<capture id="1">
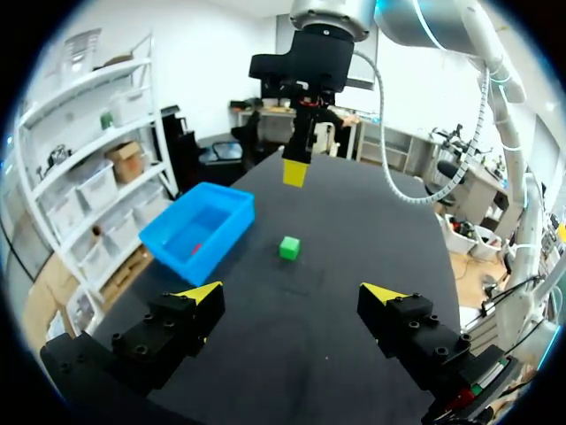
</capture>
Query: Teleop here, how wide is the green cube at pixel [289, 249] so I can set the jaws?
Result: Around 1.6 inches.
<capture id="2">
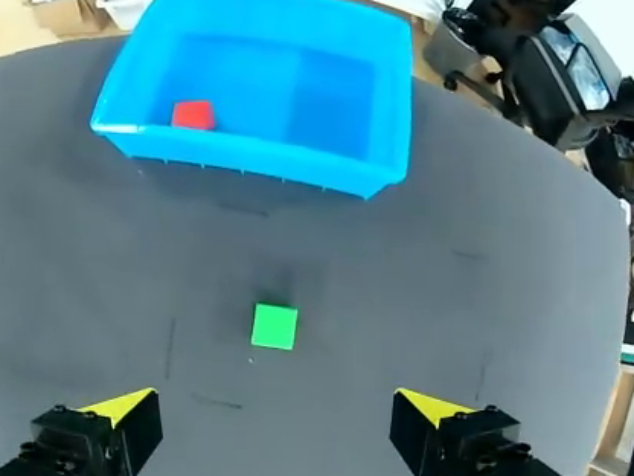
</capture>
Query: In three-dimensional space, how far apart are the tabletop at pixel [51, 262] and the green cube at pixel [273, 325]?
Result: Around 8.3 inches.
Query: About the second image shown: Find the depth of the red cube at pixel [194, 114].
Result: Around 8.7 inches.
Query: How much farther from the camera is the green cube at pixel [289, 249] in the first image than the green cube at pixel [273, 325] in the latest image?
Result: 4.7 inches.
